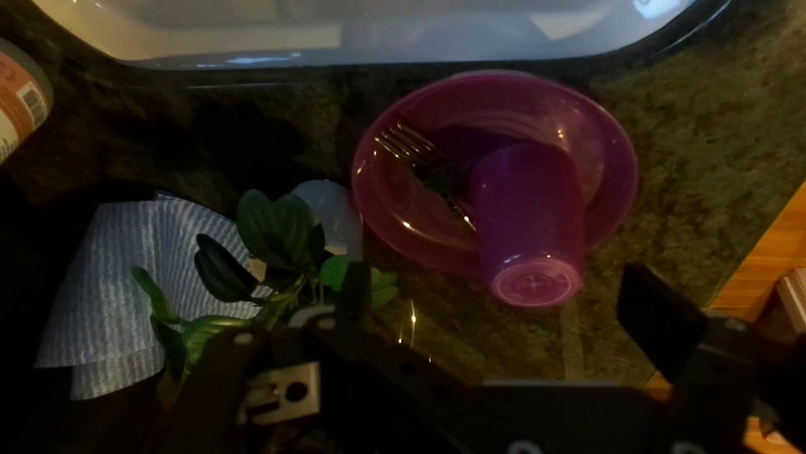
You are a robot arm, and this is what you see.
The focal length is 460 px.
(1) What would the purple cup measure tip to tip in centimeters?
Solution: 10.1
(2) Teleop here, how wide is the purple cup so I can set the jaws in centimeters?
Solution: 6.4
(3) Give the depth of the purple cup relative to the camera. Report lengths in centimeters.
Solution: 27.7
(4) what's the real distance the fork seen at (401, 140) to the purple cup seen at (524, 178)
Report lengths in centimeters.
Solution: 8.0
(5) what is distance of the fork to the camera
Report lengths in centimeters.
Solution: 29.3
